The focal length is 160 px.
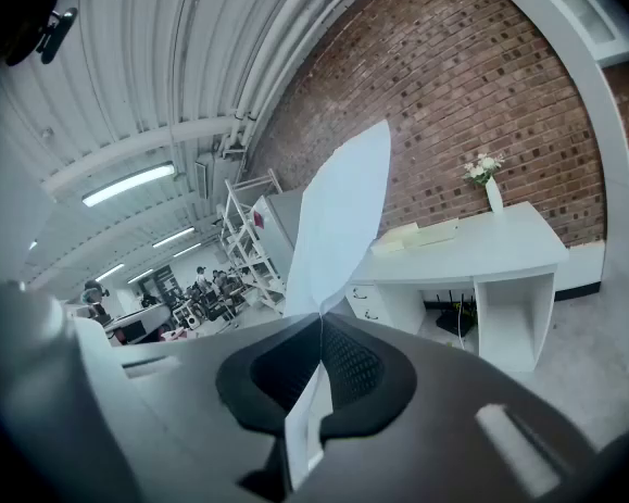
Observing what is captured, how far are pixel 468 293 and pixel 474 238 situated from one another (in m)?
0.601

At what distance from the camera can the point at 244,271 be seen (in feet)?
12.744

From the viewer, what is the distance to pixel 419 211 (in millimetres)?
1023

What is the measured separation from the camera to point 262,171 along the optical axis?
7.606ft

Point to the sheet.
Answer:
(342, 215)

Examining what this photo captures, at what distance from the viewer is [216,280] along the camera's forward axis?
455.3cm

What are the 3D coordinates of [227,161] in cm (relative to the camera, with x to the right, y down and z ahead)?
(-137.7, -137.7, 219.3)

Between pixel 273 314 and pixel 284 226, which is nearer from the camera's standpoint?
pixel 284 226

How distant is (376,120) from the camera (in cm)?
90.4

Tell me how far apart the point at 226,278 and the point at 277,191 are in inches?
147.82

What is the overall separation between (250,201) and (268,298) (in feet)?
5.209

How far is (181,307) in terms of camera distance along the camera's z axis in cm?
409.0

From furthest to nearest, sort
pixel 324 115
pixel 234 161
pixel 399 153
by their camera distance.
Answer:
pixel 234 161, pixel 324 115, pixel 399 153

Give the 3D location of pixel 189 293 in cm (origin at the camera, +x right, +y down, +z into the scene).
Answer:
(-386.7, 136.2, 442.6)

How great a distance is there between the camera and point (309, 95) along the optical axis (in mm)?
1145

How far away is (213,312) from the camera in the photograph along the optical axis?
3.032m

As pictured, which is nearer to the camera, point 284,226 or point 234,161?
point 284,226

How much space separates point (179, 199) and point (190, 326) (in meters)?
3.468
